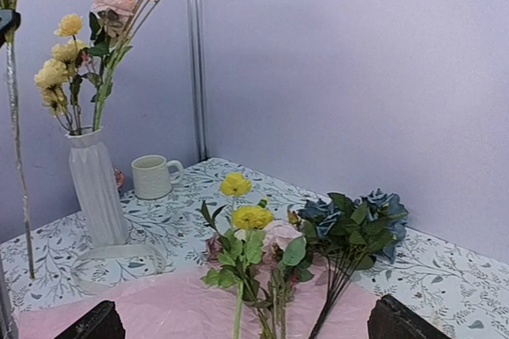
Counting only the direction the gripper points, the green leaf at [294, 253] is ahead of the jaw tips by 29.0 cm.
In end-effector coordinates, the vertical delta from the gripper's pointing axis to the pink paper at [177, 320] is 28.2 cm down.
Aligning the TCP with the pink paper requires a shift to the left.
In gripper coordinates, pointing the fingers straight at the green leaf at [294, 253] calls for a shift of 8.3 cm to the right and 23.1 cm down.
